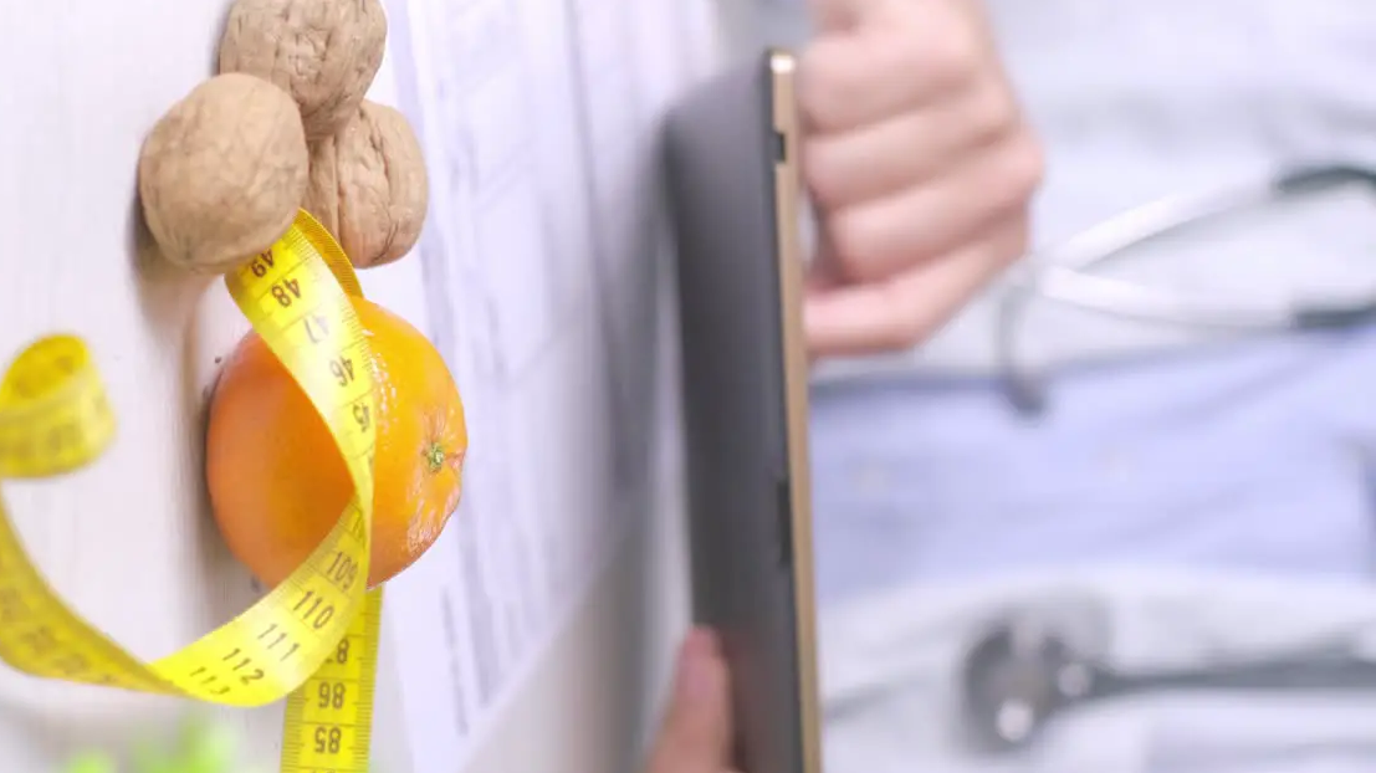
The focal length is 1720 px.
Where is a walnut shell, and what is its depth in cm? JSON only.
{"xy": [223, 172], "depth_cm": 30.7}
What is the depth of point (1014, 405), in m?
0.70
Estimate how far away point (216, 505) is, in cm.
33.5
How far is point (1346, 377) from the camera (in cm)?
68.6
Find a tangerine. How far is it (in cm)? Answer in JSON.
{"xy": [307, 464], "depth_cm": 32.6}
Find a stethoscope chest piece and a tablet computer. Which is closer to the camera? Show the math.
Stethoscope chest piece: pixel (1018, 684), depth ~ 68.1 cm
Tablet computer: pixel (748, 414), depth ~ 54.0 cm
Compare the depths: 54.0 < 68.1
Answer: tablet computer
